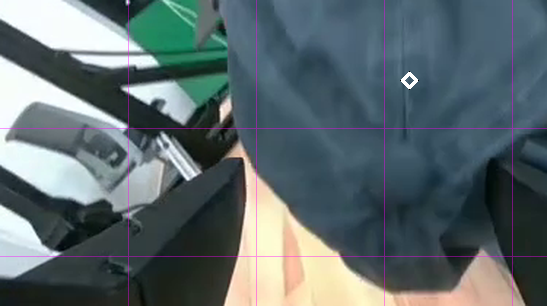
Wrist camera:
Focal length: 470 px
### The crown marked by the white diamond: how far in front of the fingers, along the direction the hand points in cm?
1 centimetre

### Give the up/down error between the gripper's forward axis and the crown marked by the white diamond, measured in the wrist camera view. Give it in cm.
2 centimetres up

